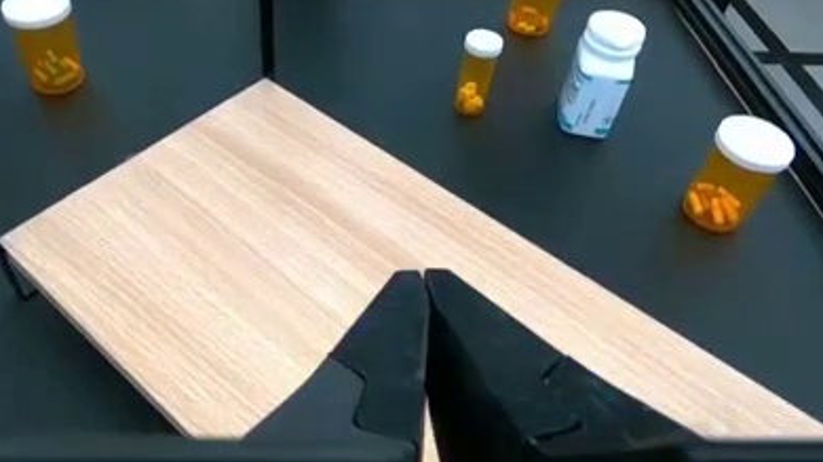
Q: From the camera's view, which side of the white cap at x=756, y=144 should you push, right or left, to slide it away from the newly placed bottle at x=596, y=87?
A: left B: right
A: A
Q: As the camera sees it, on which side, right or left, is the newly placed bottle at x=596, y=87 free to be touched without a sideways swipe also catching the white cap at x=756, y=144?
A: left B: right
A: A
